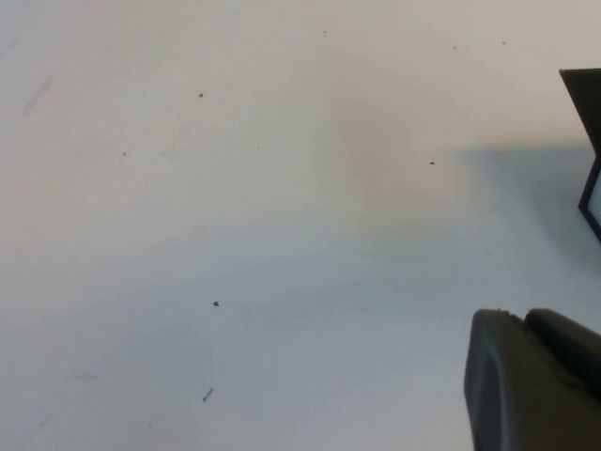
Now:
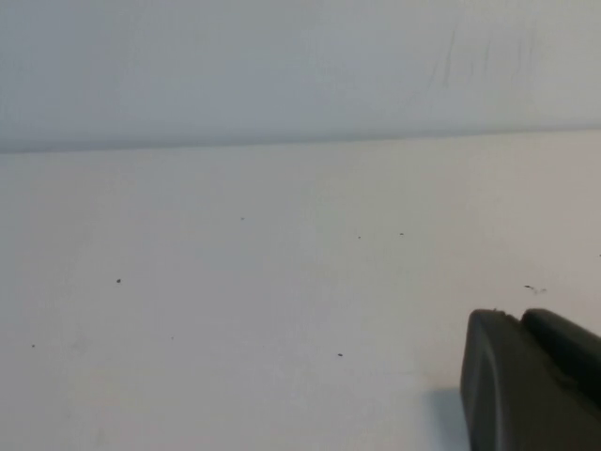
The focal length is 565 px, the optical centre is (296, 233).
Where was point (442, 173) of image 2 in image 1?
out of view
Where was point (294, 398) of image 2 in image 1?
[383, 190]
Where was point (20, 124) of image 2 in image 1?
out of view
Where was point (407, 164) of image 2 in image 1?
out of view
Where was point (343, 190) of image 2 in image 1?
out of view
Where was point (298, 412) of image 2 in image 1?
[387, 202]
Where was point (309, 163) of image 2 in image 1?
out of view
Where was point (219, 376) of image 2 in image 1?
[305, 170]
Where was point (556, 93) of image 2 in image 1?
out of view
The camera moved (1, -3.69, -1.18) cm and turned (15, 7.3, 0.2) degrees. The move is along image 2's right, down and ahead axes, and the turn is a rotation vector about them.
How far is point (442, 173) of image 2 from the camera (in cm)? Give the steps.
In image 1: out of view, so can't triangulate
Depth ~ 63.9 cm
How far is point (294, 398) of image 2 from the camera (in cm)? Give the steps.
In image 1: (383, 190)
Lens distortion: small
Corrected for the turn = (383, 190) rotated by (-15, -7.3, -0.2) degrees = (311, 339)
Disparity in y = 339 - 398 = -59 px
Pixels from centre = 339 - 233 = 106 px
Depth = (focal length * move down - pixels from centre * move ahead) / disparity = (565 * (-3.69) - 106 * (-1.18)) / (-59) = (-2084.85 - (-125.08)) / (-59) = -1959.77 / (-59) = 33.2 cm
